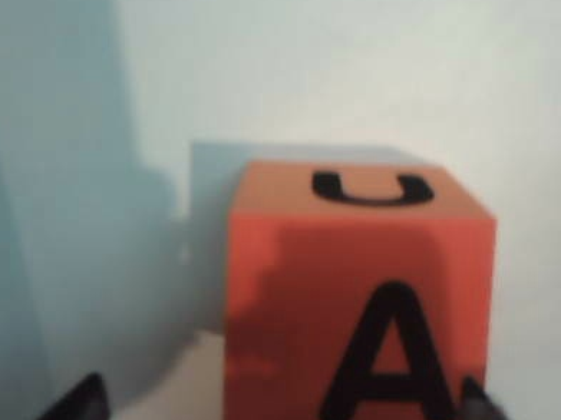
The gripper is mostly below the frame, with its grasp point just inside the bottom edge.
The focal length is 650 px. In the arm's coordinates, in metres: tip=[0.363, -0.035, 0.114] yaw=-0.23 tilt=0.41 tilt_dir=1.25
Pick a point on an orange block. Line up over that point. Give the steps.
Orange block: pixel (357, 278)
Where the gripper would land: (289, 324)
Gap right in the image ~ 0.012 m
Gap up in the image ~ 0.009 m
Image right, in the arm's axes = (cos(yaw), sin(yaw)) = (cos(-0.23), sin(-0.23)) = (0.974, -0.228)
Image up, in the arm's axes = (-sin(yaw), cos(yaw)) = (0.228, 0.974)
Move = gap right * image right + gap up * image up = 0.012 * (0.974, -0.228) + 0.009 * (0.228, 0.974) = (0.014, 0.006) m
New position = tip + move = (0.363, -0.035) + (0.014, 0.006) = (0.377, -0.029) m
Distance to move = sqrt(0.014**2 + 0.006**2) = 0.015 m
Lined up to begin with (within 0.02 m)? 0.015 < 0.02, so yes
